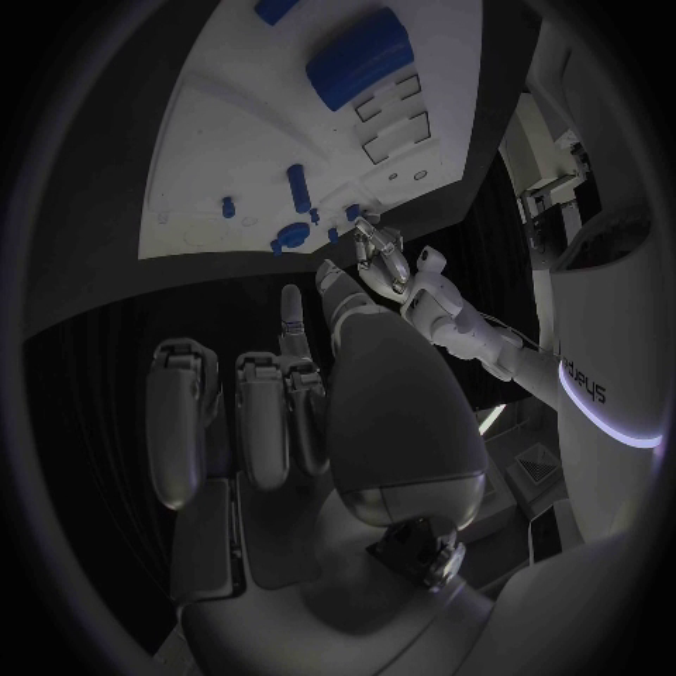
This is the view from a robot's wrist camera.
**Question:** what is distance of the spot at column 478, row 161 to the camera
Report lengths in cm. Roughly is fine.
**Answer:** 21 centimetres

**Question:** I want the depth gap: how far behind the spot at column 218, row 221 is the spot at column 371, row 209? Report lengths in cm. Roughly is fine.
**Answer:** 12 centimetres

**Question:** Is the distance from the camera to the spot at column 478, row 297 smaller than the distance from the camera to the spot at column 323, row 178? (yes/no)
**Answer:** No

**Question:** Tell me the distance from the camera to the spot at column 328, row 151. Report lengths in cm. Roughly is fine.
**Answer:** 16 centimetres

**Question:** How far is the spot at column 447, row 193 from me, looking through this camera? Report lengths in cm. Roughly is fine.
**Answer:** 32 centimetres

